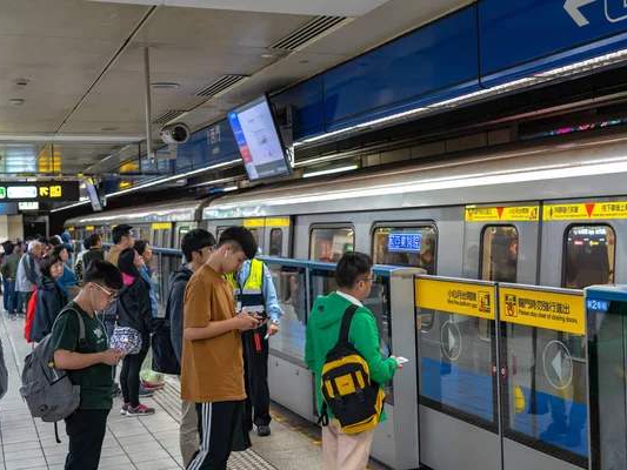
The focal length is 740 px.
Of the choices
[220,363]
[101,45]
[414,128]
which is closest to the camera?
[220,363]

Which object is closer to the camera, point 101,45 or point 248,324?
point 248,324

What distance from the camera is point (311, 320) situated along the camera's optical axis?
12.7ft

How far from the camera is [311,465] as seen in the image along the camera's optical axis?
5.47 m

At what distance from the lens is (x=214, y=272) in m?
4.17

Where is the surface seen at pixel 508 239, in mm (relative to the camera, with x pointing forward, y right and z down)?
(4973, 1322, 28)

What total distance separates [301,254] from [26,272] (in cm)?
489

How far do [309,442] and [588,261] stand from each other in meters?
2.86

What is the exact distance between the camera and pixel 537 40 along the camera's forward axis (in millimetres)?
4616

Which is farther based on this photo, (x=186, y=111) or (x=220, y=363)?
(x=186, y=111)

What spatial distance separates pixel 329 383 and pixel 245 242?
3.21 feet

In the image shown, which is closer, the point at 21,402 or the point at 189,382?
the point at 189,382

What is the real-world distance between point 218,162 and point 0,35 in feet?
17.8

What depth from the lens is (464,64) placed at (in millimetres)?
5444

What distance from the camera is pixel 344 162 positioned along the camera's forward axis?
13401 mm

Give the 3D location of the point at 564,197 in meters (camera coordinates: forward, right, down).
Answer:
(4.49, 1.53, -0.23)

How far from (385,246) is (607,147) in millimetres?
2542

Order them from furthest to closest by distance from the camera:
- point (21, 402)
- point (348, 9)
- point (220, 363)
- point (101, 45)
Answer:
point (21, 402), point (101, 45), point (348, 9), point (220, 363)

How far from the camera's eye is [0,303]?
2021cm

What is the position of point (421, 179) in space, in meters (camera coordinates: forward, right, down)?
(5.99, 0.88, -0.45)

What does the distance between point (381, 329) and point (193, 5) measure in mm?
2588

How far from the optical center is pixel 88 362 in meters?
3.78

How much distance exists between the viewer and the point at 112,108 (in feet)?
32.8
